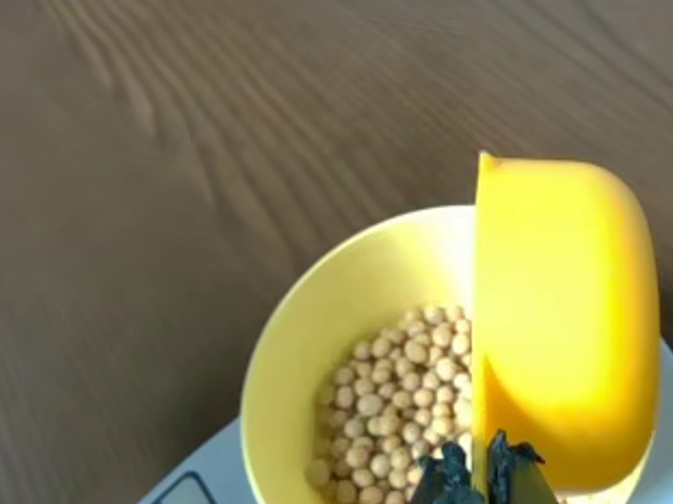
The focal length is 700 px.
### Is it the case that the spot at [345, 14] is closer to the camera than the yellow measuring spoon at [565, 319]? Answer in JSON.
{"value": false}

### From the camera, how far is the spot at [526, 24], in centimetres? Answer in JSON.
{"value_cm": 38.5}

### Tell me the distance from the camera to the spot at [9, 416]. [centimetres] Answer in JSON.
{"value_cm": 34.4}

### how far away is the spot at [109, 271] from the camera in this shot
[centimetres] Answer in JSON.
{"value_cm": 37.5}

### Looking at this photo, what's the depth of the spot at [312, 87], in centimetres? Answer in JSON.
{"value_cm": 40.6}

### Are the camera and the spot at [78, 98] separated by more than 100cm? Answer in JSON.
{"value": false}

